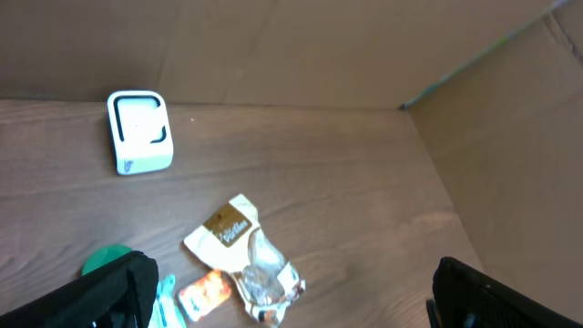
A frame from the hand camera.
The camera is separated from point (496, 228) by 35.7 inches.
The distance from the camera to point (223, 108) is 26.7 inches.
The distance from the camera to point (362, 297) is 26.0 inches.
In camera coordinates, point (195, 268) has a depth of 20.2 inches.
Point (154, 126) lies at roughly 19.7 inches from the camera.
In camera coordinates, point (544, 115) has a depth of 31.4 inches.
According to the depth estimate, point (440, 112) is 39.9 inches from the camera.
